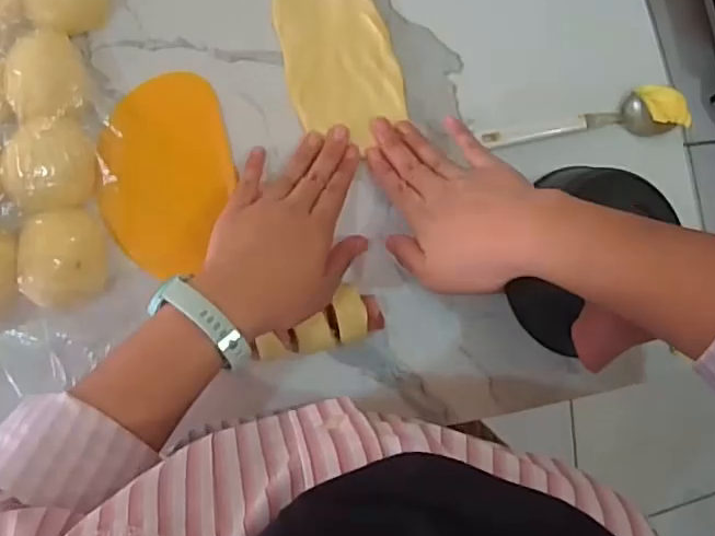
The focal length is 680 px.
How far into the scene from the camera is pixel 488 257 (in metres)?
0.377

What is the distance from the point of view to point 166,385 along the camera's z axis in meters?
0.359

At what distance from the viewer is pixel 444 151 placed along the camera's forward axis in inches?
18.40

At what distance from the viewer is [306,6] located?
1.589 feet

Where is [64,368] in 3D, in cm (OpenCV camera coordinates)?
(-20.9, 7.5, 45.2)

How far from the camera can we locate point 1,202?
41.5 centimetres

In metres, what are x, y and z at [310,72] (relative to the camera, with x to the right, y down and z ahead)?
(-0.033, -0.143, 0.480)

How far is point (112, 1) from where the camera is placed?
1.554 ft

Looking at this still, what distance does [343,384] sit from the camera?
0.469 m

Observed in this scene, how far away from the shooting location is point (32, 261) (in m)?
0.413

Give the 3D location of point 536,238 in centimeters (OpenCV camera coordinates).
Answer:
(9.6, -1.5, 35.5)

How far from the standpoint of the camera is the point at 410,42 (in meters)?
0.491
